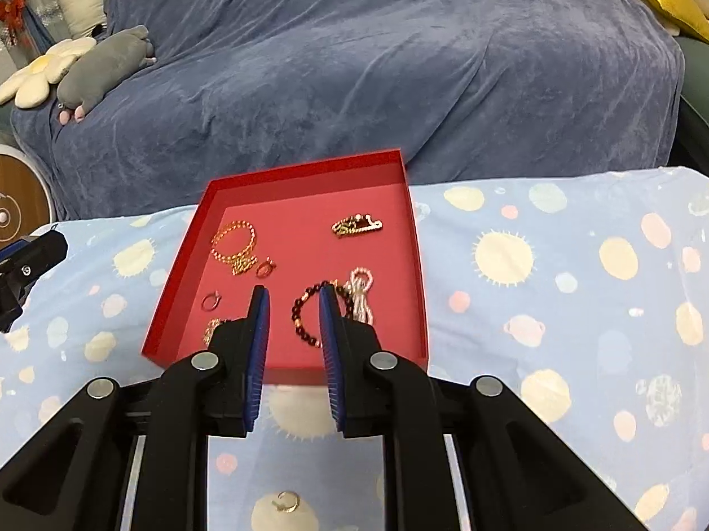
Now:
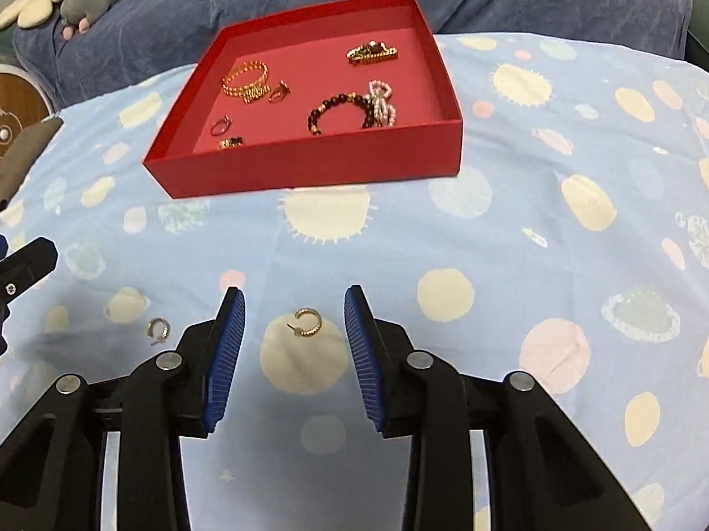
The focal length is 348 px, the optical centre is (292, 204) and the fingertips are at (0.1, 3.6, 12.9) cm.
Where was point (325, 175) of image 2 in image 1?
[307, 376]
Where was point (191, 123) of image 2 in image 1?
[183, 293]
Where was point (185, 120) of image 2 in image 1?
[178, 293]
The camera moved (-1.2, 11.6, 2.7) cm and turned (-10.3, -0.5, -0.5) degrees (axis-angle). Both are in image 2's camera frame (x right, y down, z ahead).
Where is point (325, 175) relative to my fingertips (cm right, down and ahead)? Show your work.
Same point in image 1: (307, 376)
Lens distortion: too large to triangulate
Depth ≈ 24.5 cm
Right of the camera = (x − centre x) × depth / focal length = (325 − 292) × 24.5 / 348 = 2.3 cm
Down from the camera = (y − centre y) × depth / focal length = (175 − 204) × 24.5 / 348 = -2.0 cm
From the fingertips = (right, down, depth) − fingertips = (2.3, -2.0, 24.5) − (0.1, 3.6, 12.9) = (2.2, -5.6, 11.6) cm
Is that point where the fingertips would close? no
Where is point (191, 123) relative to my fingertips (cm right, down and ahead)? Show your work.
Same point in image 1: (183, 293)
Lens distortion: too large to triangulate
Depth ≈ 33.0 cm
Right of the camera ≈ -10.1 cm
Down from the camera ≈ -8.1 cm
From the fingertips = (right, down, depth) − fingertips = (-10.1, -8.1, 33.0) − (0.1, 3.6, 12.9) = (-10.2, -11.7, 20.1) cm
Is that point where the fingertips would close? no
